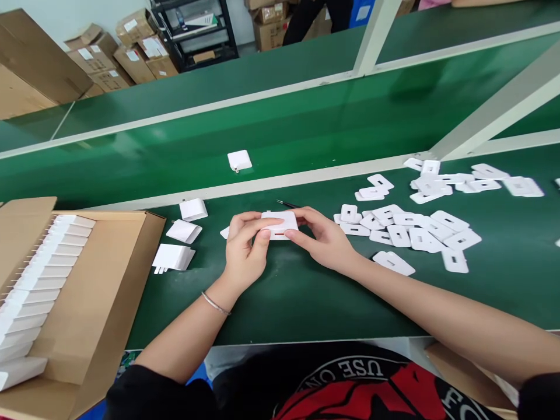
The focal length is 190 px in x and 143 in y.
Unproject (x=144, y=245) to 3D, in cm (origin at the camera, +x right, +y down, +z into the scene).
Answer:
(-26.3, 9.1, 31.8)

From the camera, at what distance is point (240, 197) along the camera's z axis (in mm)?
420

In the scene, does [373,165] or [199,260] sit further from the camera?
[373,165]

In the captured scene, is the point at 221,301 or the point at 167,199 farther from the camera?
the point at 167,199

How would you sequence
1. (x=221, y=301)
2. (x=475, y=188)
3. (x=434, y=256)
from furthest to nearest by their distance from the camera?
(x=475, y=188)
(x=434, y=256)
(x=221, y=301)

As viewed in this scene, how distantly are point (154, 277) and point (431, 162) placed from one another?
62.6cm

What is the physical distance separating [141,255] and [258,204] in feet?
0.86

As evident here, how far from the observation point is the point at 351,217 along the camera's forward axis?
1.231ft

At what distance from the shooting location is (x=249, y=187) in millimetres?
426

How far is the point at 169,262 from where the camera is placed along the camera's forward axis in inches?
11.58

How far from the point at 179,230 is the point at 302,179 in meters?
0.30

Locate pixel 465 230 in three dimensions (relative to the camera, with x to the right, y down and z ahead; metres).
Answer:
(0.298, 0.046, 0.361)

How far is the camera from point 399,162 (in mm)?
434

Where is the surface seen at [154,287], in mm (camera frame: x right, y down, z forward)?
(-242, 200, 321)

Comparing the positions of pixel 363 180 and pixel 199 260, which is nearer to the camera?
pixel 199 260

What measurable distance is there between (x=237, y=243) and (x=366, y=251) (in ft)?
0.74

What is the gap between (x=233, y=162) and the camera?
0.44m

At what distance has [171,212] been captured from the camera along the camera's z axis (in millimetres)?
400

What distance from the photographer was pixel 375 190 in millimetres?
400

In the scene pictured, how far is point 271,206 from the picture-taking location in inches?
15.51

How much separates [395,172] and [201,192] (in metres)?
0.42

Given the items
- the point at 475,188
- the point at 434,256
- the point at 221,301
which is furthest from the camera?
the point at 475,188

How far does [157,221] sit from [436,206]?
0.53 m
